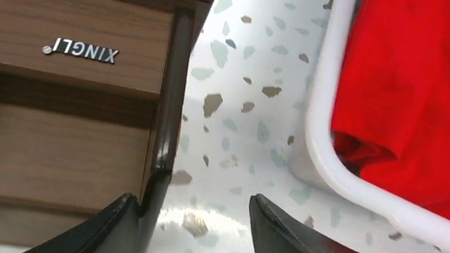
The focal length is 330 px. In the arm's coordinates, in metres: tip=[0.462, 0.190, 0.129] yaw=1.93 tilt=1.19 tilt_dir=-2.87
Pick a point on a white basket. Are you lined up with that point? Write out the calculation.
White basket: pixel (316, 165)
Going straight down, the gripper lands at: (165, 227)
Offset right in the image ≈ 0.069 m
Offset up in the image ≈ 0.023 m
Image right, in the arm's axes = (cos(yaw), sin(yaw)) = (cos(1.93), sin(1.93)) = (-0.352, 0.936)
Image up, in the arm's axes = (-sin(yaw), cos(yaw)) = (-0.936, -0.352)
Move = offset right × image right + offset up × image up = 0.069 × (-0.352, 0.936) + 0.023 × (-0.936, -0.352) = (-0.046, 0.056) m
Target = tip + move = (0.462, 0.190) + (-0.046, 0.056) = (0.416, 0.246) m
Length of the move = √((-0.046)² + 0.056²) = 0.072 m
Lined up (within 0.02 m)? 0.072 ≥ 0.02, so no
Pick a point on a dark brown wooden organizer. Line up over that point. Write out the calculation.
Dark brown wooden organizer: pixel (45, 127)
Going straight down, the gripper lands at: (165, 227)
Offset right in the image ≈ -0.071 m
Offset up in the image ≈ 0.038 m
Image right, in the arm's axes = (cos(yaw), sin(yaw)) = (cos(1.93), sin(1.93)) = (-0.352, 0.936)
Image up, in the arm's axes = (-sin(yaw), cos(yaw)) = (-0.936, -0.352)
Move = offset right × image right + offset up × image up = -0.071 × (-0.352, 0.936) + 0.038 × (-0.936, -0.352) = (-0.011, -0.080) m
Target = tip + move = (0.462, 0.190) + (-0.011, -0.080) = (0.451, 0.110) m
Length of the move = √((-0.011)² + (-0.080)²) = 0.081 m
Lined up before the move (within 0.02 m)? 0.081 ≥ 0.02, so no
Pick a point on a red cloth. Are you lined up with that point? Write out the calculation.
Red cloth: pixel (396, 110)
Going straight down, the gripper lands at: (165, 227)
Offset right in the image ≈ 0.121 m
Offset up in the image ≈ 0.058 m
Image right, in the arm's axes = (cos(yaw), sin(yaw)) = (cos(1.93), sin(1.93)) = (-0.352, 0.936)
Image up, in the arm's axes = (-sin(yaw), cos(yaw)) = (-0.936, -0.352)
Move = offset right × image right + offset up × image up = 0.121 × (-0.352, 0.936) + 0.058 × (-0.936, -0.352) = (-0.097, 0.093) m
Target = tip + move = (0.462, 0.190) + (-0.097, 0.093) = (0.365, 0.283) m
Length of the move = √((-0.097)² + 0.093²) = 0.134 m
Lined up (within 0.02 m)? 0.134 ≥ 0.02, so no
